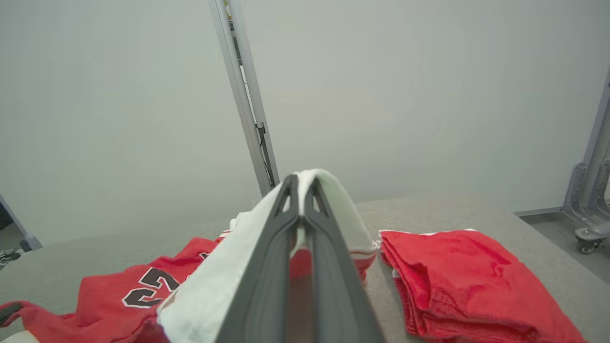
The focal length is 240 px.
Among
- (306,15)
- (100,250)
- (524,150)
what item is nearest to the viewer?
(100,250)

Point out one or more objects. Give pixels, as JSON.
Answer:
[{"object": "sleeve", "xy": [333, 191]}]

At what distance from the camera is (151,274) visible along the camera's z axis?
310mm

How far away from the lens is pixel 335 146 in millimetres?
718

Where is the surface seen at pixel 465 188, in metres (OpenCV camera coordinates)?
(0.516, 0.066, 0.738)

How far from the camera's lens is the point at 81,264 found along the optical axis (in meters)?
0.442

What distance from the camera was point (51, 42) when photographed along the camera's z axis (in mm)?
627

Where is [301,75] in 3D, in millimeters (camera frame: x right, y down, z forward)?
(-7, -260, 652)

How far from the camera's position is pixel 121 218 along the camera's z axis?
83.1 cm

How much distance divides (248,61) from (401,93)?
0.435 meters

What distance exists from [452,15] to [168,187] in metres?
0.969

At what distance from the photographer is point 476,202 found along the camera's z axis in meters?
0.430

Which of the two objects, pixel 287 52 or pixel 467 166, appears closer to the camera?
pixel 287 52

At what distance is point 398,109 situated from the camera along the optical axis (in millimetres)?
672

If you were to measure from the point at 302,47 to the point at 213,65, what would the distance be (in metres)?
0.251

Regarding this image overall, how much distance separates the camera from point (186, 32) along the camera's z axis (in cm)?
62.0

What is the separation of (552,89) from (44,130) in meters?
1.542

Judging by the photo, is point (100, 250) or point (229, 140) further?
point (229, 140)
